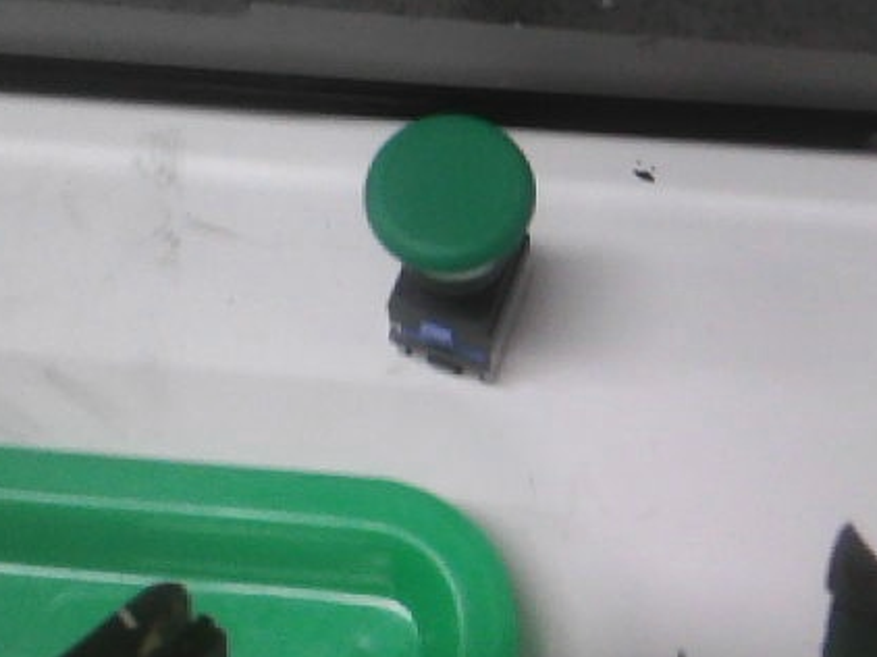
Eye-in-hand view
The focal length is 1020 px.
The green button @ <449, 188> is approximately 3.8 cm in width.
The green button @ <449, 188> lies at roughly 23.0 cm from the camera.
